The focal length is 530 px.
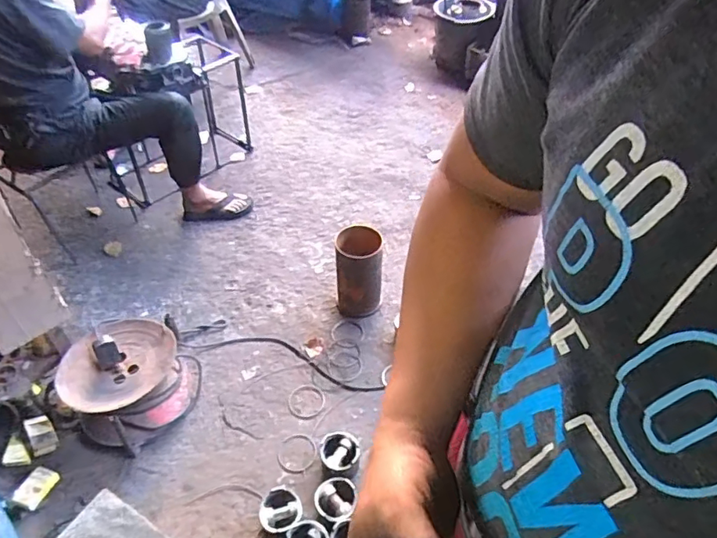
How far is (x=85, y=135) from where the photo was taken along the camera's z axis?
5.189 ft

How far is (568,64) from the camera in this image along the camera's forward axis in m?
0.235

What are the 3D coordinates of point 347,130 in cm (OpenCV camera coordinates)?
(-5.0, -62.7, 238.6)

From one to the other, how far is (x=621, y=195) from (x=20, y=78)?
66.73 inches

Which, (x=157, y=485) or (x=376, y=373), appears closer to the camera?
(x=157, y=485)

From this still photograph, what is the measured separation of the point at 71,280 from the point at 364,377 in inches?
40.90

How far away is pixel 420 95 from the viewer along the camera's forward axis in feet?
8.346

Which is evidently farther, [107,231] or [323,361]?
[107,231]

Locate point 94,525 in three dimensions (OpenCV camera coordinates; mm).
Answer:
(-238, 230, 475)

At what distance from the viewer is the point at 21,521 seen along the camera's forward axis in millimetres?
1231

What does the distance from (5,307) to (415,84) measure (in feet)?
6.663

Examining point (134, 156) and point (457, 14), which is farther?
point (457, 14)

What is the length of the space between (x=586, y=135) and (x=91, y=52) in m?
1.744

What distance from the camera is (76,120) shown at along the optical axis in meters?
1.564

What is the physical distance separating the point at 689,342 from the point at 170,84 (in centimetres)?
175.9

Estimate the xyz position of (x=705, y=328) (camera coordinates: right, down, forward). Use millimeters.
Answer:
(124, 21, 188)

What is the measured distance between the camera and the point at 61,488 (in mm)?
1298

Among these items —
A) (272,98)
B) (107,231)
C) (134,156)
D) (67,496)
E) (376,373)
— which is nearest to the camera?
(67,496)

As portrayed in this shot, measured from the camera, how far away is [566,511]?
0.871 ft

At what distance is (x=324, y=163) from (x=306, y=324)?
32.22 inches

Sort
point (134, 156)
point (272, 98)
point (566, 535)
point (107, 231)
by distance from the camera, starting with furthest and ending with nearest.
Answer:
point (272, 98) > point (134, 156) > point (107, 231) > point (566, 535)

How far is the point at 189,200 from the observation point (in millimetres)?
1977

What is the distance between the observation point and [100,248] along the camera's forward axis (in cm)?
186.9
